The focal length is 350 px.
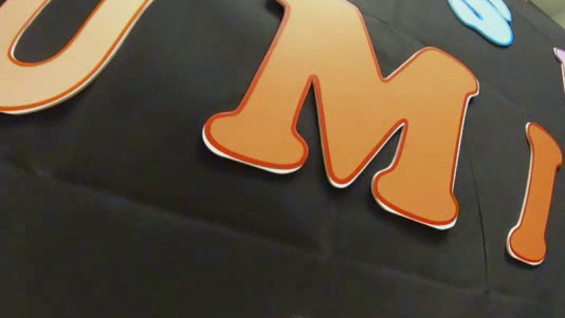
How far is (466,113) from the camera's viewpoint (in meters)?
0.526

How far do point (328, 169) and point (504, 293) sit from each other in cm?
46.4

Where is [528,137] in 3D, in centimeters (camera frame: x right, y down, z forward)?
(52.1, -8.6, 59.3)

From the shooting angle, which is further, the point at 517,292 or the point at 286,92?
the point at 517,292

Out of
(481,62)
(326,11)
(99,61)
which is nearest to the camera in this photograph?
(99,61)

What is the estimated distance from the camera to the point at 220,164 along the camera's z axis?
0.389m

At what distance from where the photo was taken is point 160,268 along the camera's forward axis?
1.126 feet

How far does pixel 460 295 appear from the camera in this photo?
0.466m

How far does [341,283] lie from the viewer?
407mm

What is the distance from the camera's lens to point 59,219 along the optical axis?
0.318 metres

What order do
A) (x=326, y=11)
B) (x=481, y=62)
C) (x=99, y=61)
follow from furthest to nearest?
(x=481, y=62) → (x=326, y=11) → (x=99, y=61)

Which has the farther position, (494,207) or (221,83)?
(494,207)

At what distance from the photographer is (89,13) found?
14.84 inches

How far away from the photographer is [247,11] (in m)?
0.444

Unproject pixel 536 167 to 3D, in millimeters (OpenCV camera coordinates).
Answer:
(542, -15, 583)

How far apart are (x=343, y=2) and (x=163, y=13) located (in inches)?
10.83

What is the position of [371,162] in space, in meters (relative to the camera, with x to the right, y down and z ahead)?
(0.118, 0.002, 0.439)

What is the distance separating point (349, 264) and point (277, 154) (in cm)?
18.7

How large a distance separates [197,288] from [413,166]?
0.342 meters

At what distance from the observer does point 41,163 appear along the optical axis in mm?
323

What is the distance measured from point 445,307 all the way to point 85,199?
55.5 cm

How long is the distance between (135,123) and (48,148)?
11.3cm

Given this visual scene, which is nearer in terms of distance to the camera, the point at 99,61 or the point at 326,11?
the point at 99,61
